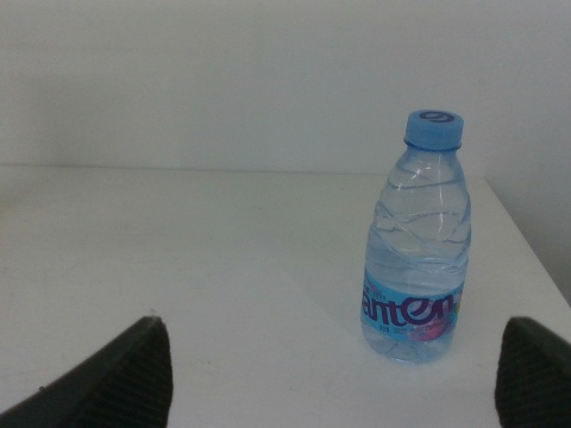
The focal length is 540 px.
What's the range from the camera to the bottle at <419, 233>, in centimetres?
Close to 32.5 cm.
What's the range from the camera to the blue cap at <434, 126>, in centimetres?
Close to 30.1 cm.
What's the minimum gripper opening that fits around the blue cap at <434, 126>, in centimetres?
The blue cap at <434, 126>: about 3.1 cm.
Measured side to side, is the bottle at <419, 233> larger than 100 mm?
No.
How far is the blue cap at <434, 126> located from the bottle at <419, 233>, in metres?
Just about 0.065 m.
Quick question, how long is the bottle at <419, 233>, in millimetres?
That's around 169 mm.
